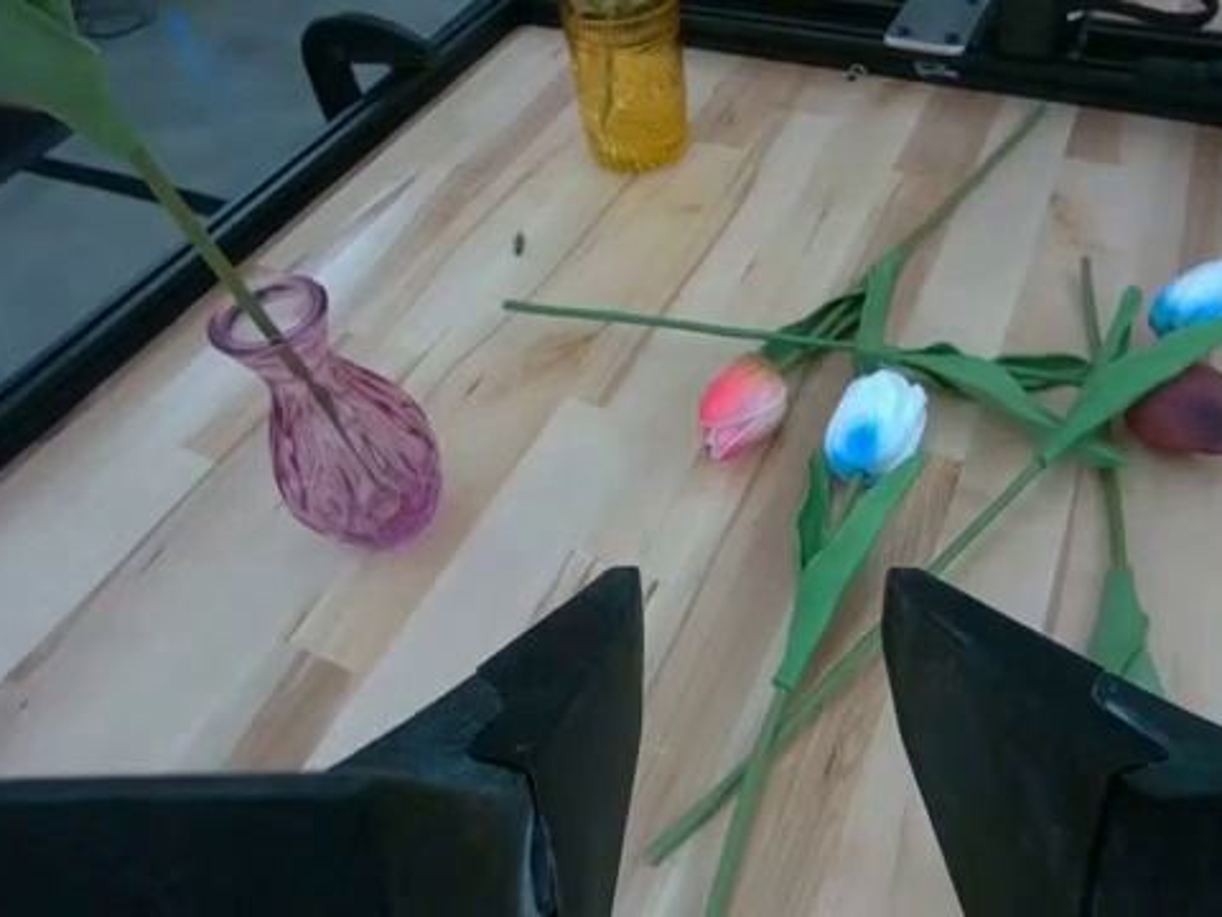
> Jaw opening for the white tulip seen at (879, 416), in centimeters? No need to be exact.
4
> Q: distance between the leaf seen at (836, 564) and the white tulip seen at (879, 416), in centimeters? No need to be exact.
6
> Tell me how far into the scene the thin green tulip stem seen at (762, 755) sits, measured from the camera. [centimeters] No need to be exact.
27
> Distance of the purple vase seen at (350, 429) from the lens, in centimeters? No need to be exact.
29
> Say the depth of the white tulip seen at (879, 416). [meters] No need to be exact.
0.32
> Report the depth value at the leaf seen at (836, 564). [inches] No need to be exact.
12
